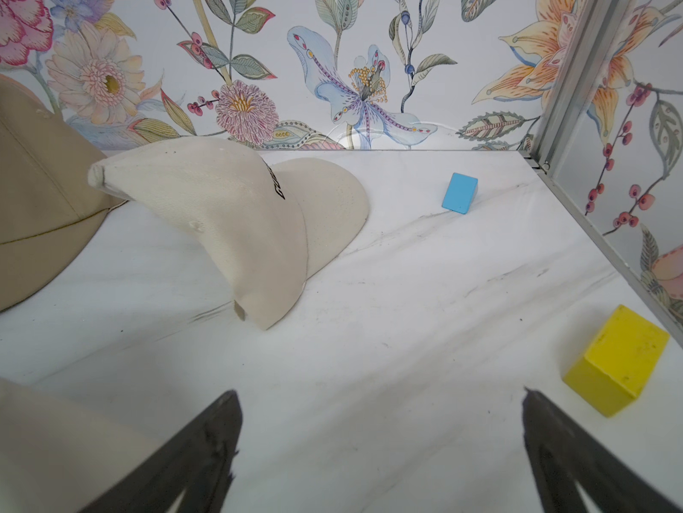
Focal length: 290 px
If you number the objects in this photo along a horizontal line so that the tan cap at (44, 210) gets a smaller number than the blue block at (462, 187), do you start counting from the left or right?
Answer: Left
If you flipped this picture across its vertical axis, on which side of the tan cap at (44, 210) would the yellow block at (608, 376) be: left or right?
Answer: Left
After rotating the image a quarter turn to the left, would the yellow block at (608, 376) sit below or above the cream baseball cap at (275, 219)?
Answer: Above
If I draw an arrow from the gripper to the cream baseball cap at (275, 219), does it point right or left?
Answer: Left
